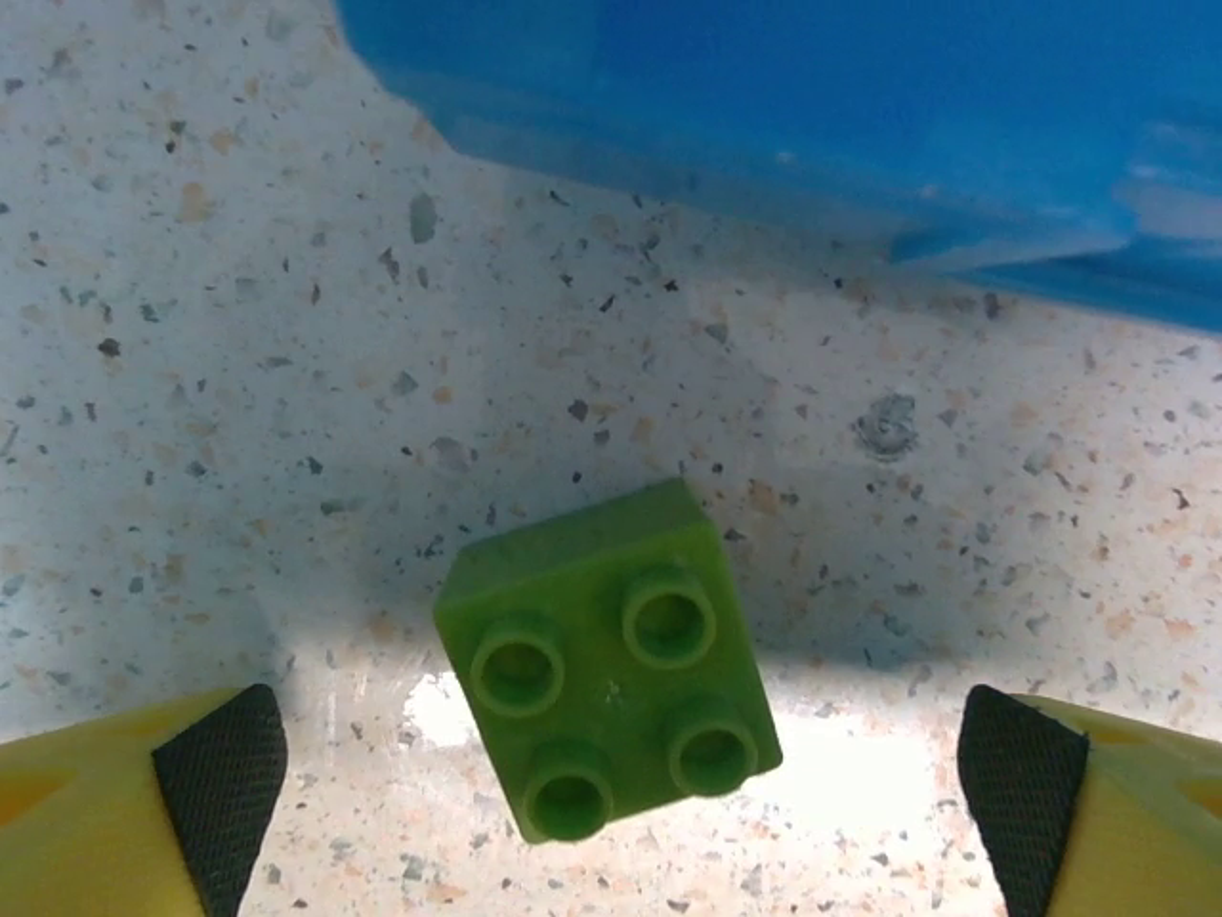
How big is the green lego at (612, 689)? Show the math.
True size ≈ 3.4 cm
Edge pixels: (557, 519), (650, 806)
Apparent size = sqrt((650 - 557)^2 + (806 - 519)^2) = 302 px
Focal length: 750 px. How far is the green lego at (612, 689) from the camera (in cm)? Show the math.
Distance = focal length * true size / apparent size = 750 * 3.4 / 302 = 8.4 cm
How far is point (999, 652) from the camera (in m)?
0.10
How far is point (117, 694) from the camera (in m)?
0.10
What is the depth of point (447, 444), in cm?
9.4
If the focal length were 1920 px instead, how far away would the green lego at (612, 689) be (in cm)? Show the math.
Distance = focal length * true size / apparent size = 1920 * 3.4 / 302 = 21.6 cm
